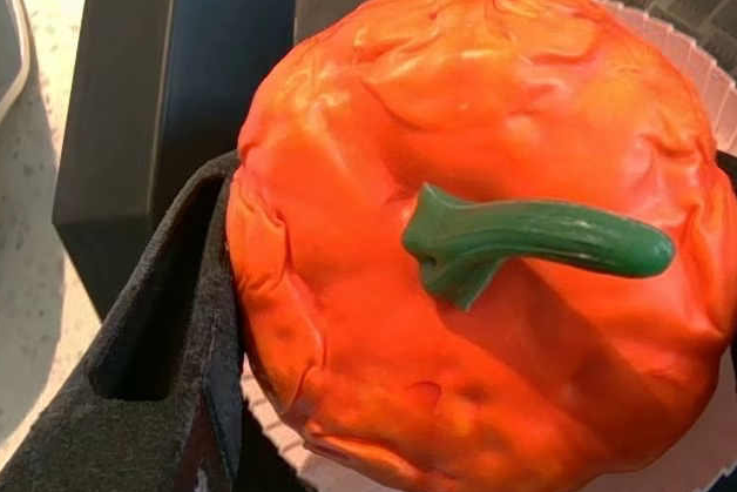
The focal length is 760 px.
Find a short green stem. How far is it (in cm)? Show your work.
Location: (461, 235)
Opposite edges: (403, 241), (658, 274)
Size in the image = √((658 - 403)² + (274 - 241)²) = 257 px
Physical size ≈ 2.5 cm
Distance from the camera = focal length · physical size / size in the image = 760 · 2.5 / 257 = 7.4 cm
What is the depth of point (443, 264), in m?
0.076
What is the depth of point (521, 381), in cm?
8.0
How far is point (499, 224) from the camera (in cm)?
7.2
